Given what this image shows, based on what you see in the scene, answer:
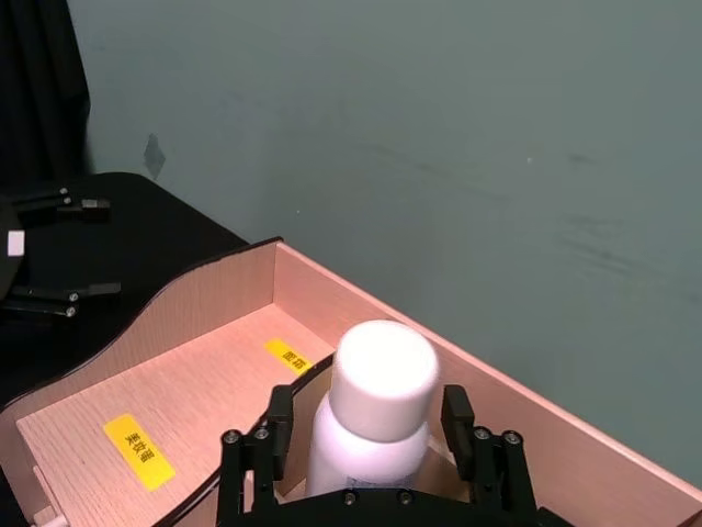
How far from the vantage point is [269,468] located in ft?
0.418

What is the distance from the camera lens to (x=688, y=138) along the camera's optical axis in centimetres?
26.1

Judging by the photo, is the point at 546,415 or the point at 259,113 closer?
the point at 546,415

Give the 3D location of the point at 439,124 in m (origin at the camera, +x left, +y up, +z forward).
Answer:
(-0.077, 0.117, 0.364)

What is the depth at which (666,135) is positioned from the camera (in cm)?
26.8

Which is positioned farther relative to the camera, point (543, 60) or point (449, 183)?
point (449, 183)

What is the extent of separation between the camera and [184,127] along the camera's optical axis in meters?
0.615

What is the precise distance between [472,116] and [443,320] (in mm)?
189

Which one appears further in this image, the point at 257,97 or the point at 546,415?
the point at 257,97

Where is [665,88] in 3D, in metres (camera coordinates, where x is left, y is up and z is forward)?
(-0.193, 0.107, 0.261)

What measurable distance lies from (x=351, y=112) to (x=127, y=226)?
0.359m

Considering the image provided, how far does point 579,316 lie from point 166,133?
60.6 cm

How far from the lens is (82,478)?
20.1 centimetres

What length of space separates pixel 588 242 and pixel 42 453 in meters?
0.359

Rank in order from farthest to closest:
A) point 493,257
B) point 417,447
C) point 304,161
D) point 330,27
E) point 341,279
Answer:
point 304,161 → point 330,27 → point 493,257 → point 341,279 → point 417,447

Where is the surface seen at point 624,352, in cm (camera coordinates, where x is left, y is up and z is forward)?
(-20.8, -6.7, 32.2)

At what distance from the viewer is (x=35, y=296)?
254 millimetres

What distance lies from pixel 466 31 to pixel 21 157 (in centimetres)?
80.9

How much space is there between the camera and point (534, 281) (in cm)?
35.1

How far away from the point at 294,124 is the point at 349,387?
392 millimetres

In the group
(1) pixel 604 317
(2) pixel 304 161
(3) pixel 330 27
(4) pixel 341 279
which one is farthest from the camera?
(2) pixel 304 161

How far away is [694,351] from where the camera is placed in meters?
0.293

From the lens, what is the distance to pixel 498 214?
0.354 m
